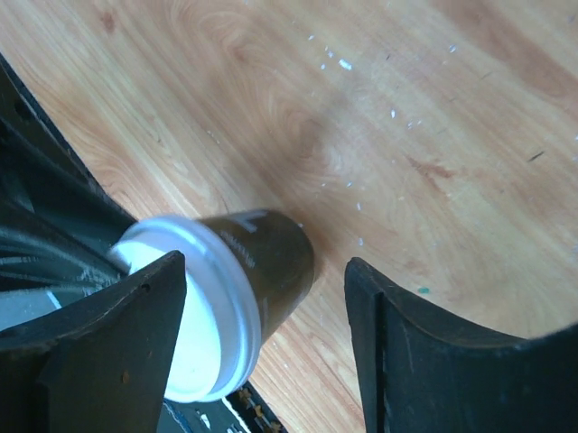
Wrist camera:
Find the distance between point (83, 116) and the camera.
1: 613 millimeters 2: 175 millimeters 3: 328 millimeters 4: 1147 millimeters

3

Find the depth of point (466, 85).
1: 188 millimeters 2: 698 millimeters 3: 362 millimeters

1

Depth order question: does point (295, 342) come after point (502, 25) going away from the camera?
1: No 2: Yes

2

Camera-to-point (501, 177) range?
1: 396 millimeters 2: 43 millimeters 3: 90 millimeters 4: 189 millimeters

4

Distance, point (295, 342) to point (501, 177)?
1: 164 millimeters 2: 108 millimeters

1

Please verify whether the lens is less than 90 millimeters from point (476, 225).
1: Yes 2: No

2

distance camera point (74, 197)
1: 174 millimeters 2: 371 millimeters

1

